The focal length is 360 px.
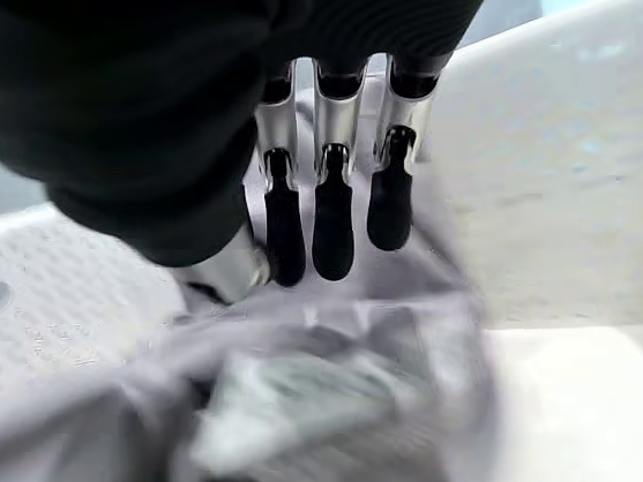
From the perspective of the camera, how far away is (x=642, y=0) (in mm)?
140

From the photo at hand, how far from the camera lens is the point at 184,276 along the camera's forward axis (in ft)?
0.305

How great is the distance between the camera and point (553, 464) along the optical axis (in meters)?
0.154

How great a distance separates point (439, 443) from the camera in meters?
0.110

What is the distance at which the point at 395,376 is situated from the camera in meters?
0.112

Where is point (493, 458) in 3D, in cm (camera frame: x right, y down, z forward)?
(5.3, 6.8, 11.5)

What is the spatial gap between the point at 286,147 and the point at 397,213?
0.045 meters

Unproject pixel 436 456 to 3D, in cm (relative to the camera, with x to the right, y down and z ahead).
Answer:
(3.4, 6.3, 10.7)

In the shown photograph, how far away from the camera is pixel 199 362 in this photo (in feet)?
0.396

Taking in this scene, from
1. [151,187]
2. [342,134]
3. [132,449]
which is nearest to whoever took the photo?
[151,187]

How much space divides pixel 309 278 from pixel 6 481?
94 millimetres

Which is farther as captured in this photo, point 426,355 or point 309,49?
point 426,355

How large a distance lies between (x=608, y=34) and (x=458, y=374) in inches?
5.71

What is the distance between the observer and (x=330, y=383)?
0.348 ft

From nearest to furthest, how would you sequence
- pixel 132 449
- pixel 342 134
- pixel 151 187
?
pixel 151 187 < pixel 132 449 < pixel 342 134

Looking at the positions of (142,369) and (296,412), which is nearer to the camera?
(296,412)

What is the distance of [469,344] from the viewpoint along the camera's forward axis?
12.7 centimetres

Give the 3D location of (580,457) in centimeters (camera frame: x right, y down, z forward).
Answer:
(10.7, 8.9, 15.3)

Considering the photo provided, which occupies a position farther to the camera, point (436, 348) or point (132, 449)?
point (436, 348)

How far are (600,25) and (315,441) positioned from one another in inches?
7.27

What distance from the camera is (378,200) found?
129 millimetres

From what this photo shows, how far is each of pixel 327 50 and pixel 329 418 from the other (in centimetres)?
9.2

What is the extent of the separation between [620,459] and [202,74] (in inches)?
7.97
